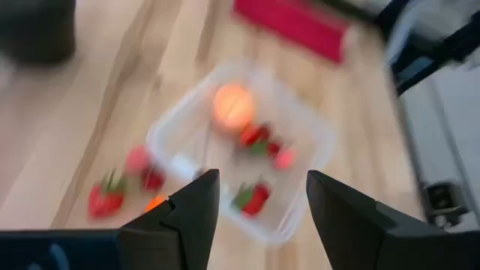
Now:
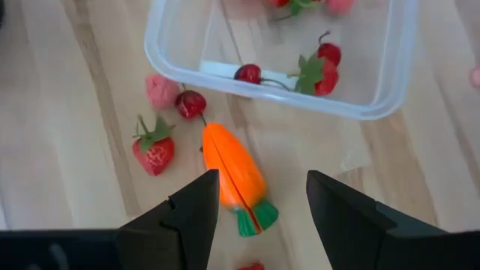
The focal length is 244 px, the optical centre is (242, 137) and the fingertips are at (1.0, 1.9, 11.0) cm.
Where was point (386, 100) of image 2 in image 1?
[282, 232]
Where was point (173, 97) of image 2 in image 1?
[144, 169]
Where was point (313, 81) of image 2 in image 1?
[243, 202]
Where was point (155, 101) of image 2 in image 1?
[129, 165]
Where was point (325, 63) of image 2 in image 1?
[255, 194]
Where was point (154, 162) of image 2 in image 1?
[100, 206]
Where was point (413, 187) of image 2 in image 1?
out of view
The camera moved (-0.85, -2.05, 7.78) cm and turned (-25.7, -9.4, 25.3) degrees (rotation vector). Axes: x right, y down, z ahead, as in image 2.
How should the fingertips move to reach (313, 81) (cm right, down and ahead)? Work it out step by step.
Match in image 1: (243, 202)
Lens distortion: small
Without the rotation = (243, 202) rotated by (25.7, 9.4, -25.3) degrees = (286, 78)
Parallax in x = 286 - 313 = -27 px
Pixels from centre = 286 - 242 = 44 px
Depth = (focal length * move right - pixels from centre * move ahead) / parallax = (244 * (-0.85) - 44 * 7.78) / (-27) = (-207.4 - 342.32) / (-27) = -549.72 / (-27) = 20.4 cm
Right of the camera = (x - centre x) * depth / focal length = (313 - 242) * 20.4 / 244 = 5.9 cm
Down from the camera = (y - centre y) * depth / focal length = (81 - 137) * 20.4 / 244 = -4.7 cm
From the fingertips = (right, down, depth) - fingertips = (5.9, -4.7, 20.4) - (1.0, 1.9, 11.0) = (4.9, -6.6, 9.4) cm
Between the fingers? no
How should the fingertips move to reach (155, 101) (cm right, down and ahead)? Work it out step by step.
Match in image 1: (129, 165)
Lens distortion: small
Without the rotation = (129, 165) rotated by (25.7, 9.4, -25.3) degrees = (171, 94)
Parallax in x = 171 - 155 = 16 px
Pixels from centre = 171 - 242 = -71 px
Depth = (focal length * move right - pixels from centre * move ahead) / parallax = (244 * (-0.85) - (-71) * 7.78) / 16 = (-207.4 - (-552.38)) / 16 = 344.98 / 16 = 21.6 cm
Right of the camera = (x - centre x) * depth / focal length = (155 - 242) * 21.6 / 244 = -7.7 cm
Down from the camera = (y - centre y) * depth / focal length = (101 - 137) * 21.6 / 244 = -3.2 cm
From the fingertips = (right, down, depth) - fingertips = (-7.7, -3.2, 21.6) - (1.0, 1.9, 11.0) = (-8.7, -5.1, 10.6) cm
Between the fingers? no
